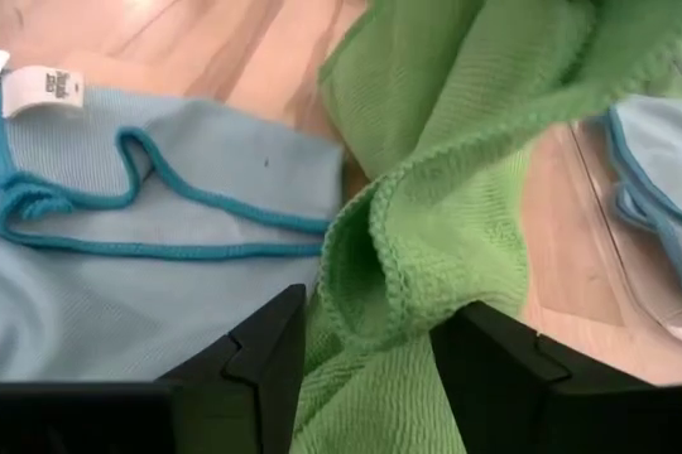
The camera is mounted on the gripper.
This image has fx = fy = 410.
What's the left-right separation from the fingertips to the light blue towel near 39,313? left by 9.9 centimeters
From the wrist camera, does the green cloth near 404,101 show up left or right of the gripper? right
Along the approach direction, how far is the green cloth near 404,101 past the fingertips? 7.2 centimeters
